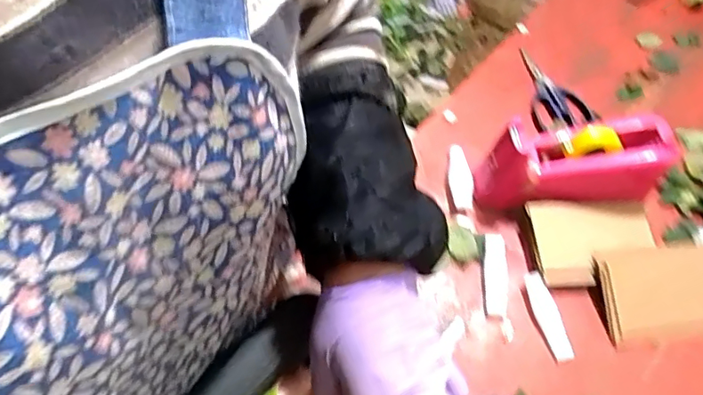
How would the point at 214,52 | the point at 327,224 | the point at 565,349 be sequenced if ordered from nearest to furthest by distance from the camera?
the point at 214,52, the point at 327,224, the point at 565,349

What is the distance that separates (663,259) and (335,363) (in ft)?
1.50

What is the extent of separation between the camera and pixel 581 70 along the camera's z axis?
2.545ft

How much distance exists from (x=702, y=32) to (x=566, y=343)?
1.980ft

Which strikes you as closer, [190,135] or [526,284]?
[190,135]

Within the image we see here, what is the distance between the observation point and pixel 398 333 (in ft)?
1.07

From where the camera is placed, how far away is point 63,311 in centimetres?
21.8

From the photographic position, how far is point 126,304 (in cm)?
25.2

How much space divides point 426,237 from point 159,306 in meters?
0.16

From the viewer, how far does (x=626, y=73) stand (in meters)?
0.77

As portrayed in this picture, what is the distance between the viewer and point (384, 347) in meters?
0.32

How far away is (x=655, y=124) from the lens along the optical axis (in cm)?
60.1

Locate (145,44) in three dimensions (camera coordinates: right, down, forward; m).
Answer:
(-0.080, -0.059, 0.207)

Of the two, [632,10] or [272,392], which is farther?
[632,10]

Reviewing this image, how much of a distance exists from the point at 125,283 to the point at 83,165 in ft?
0.21

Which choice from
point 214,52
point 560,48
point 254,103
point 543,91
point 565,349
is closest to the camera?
point 214,52

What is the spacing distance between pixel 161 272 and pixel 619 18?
867 mm

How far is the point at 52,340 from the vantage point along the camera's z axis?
8.57 inches

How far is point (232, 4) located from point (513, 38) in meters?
0.65

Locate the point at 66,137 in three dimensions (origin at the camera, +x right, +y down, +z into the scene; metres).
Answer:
(-0.105, -0.022, 0.198)

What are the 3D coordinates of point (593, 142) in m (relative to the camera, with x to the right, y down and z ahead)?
(0.272, -0.061, 0.601)

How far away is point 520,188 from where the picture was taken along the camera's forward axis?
23.98 inches

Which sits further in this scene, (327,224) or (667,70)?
(667,70)
